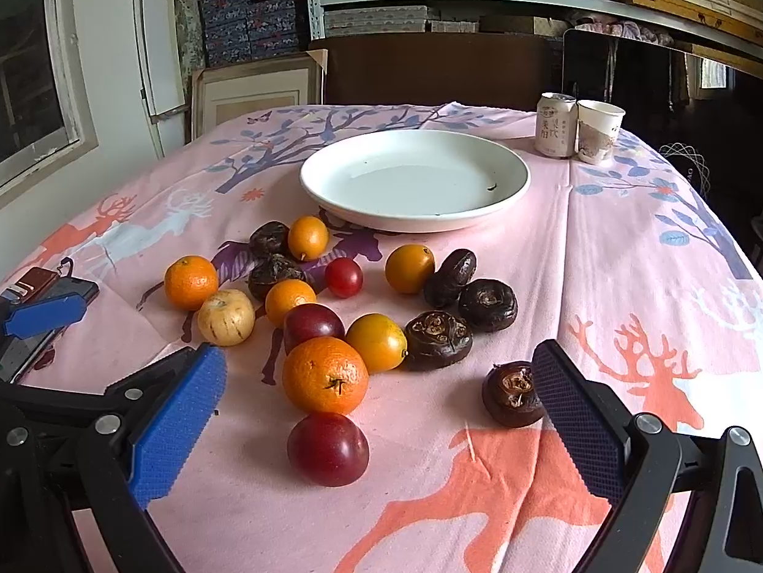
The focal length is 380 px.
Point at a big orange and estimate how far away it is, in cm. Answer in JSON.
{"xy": [324, 377], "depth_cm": 17.5}
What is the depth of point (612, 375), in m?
0.196
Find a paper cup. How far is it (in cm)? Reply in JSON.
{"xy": [600, 120], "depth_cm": 43.6}
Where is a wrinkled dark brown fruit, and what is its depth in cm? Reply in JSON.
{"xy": [440, 339], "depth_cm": 22.0}
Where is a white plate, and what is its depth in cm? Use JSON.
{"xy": [400, 181], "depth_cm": 44.4}
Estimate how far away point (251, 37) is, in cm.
141.5
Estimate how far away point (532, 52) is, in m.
1.089
